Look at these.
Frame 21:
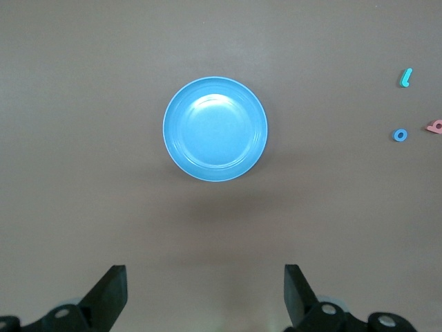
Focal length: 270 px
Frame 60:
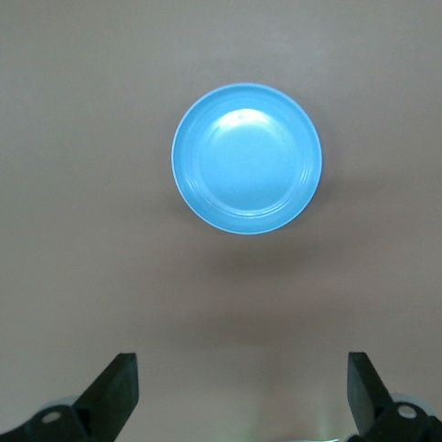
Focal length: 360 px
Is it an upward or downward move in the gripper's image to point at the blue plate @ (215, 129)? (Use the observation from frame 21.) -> Up
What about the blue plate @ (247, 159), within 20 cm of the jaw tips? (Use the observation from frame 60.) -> No
